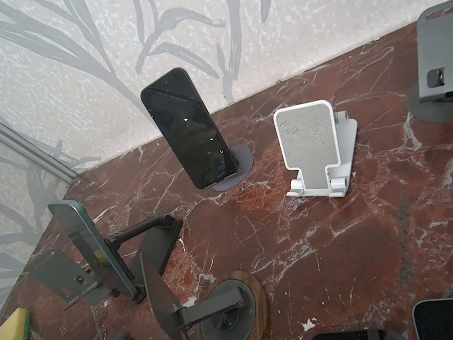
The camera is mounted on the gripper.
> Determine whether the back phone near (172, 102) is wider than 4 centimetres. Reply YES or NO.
YES
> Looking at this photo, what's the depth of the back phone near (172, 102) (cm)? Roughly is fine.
Depth: 34 centimetres.
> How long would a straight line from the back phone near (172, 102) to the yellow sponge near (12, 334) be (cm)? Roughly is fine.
About 48 centimetres apart.
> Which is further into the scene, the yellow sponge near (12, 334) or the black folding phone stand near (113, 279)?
I'd go with the yellow sponge.
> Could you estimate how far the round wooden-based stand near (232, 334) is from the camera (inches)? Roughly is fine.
It's roughly 11 inches from the lens.
